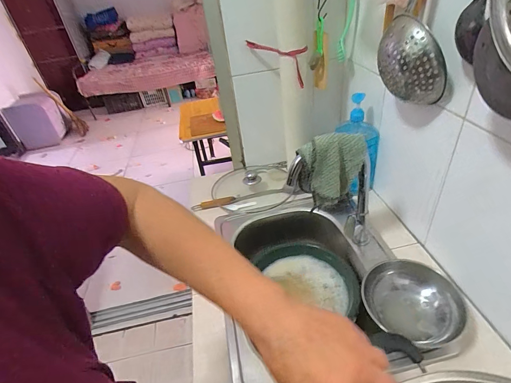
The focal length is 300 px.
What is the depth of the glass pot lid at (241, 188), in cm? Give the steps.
Edge pixels: (210, 193), (286, 178)
Physical span ≈ 25.1 cm
Span in the image = sqrt((286 - 210)^2 + (193 - 178)^2) = 77 px
Depth = focal length * physical span / span in the image = 300 * 25.1 / 77 = 97.8 cm
